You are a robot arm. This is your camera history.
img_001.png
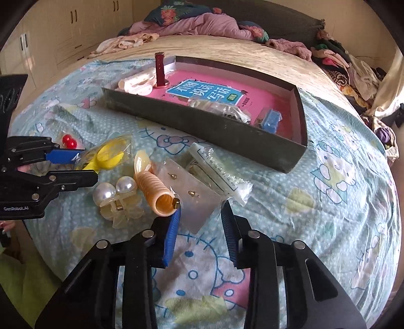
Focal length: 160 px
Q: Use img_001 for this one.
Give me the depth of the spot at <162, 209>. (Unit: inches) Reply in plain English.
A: Roughly 3.8 inches.
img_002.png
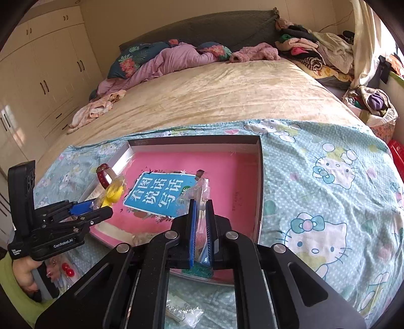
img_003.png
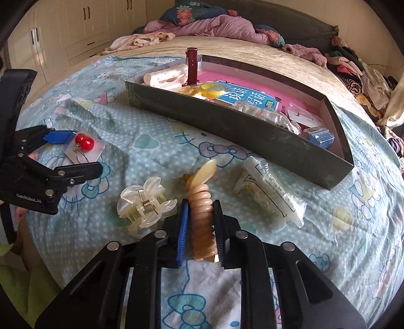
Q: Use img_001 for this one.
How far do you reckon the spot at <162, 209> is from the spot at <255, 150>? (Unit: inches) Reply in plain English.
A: Best guess: 4.3 inches.
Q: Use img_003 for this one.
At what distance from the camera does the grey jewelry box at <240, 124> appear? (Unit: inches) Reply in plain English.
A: Estimated at 5.4 inches.
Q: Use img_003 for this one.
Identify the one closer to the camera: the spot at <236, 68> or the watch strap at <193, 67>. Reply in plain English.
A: The watch strap at <193, 67> is nearer.
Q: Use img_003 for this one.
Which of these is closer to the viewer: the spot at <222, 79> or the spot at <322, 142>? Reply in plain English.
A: It looks like the spot at <322, 142> is nearer.
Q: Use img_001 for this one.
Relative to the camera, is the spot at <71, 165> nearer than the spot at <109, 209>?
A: nope
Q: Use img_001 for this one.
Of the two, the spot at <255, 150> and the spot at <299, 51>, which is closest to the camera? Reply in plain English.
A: The spot at <255, 150> is closer.
